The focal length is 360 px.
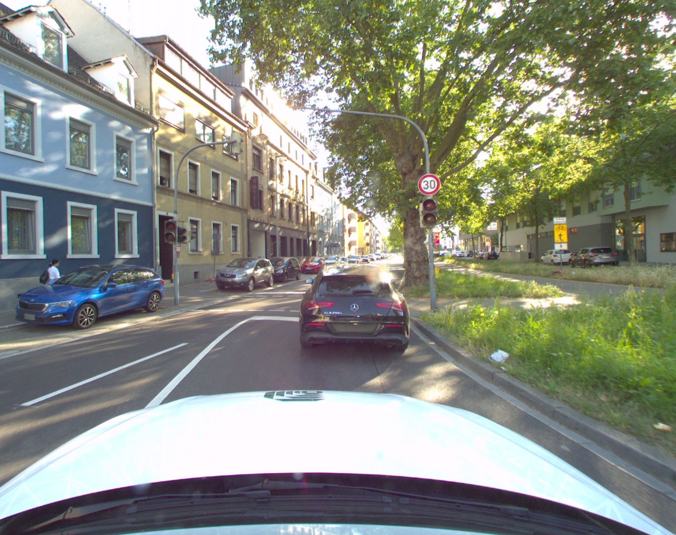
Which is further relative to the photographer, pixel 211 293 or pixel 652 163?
pixel 652 163

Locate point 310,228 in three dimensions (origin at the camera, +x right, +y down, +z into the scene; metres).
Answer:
(-3.74, -4.78, 44.14)

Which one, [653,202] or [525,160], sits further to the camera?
[653,202]

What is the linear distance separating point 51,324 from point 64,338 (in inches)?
32.0

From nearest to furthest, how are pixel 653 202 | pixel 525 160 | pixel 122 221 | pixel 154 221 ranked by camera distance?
1. pixel 122 221
2. pixel 154 221
3. pixel 525 160
4. pixel 653 202

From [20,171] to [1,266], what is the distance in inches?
123

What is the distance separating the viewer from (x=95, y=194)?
43.0 ft

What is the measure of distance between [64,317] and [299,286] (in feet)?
39.0

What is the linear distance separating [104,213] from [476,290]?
14.9m

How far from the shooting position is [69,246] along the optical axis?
12059 mm

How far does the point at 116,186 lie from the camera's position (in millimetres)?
14189

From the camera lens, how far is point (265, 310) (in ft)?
34.8

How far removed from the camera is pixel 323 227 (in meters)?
51.5

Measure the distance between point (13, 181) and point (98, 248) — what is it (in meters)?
3.89

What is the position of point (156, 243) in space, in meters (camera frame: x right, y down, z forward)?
(-9.04, -1.17, 16.59)

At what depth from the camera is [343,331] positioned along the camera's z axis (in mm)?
5250

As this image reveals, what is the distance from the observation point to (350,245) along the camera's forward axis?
74.1m

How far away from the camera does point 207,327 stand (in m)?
8.03

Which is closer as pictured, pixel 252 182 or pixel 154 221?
pixel 154 221

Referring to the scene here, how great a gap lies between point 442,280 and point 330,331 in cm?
1405

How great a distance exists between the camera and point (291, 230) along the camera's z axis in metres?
36.7

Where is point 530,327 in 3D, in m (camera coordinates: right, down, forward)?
(2.95, 0.92, 6.19)

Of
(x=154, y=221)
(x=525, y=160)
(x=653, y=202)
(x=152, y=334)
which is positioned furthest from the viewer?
(x=653, y=202)
